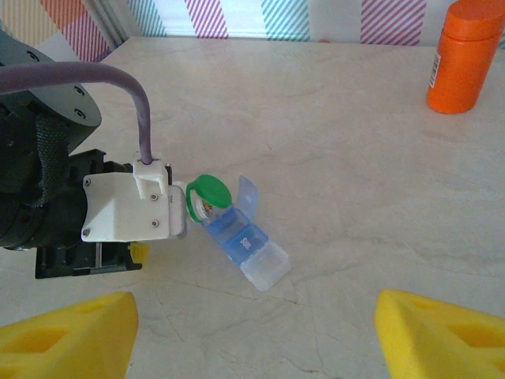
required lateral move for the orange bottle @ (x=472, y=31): right
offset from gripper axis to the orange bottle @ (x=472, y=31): right by 8 in and up by 3 in
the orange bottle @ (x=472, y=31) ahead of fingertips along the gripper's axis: 10 in
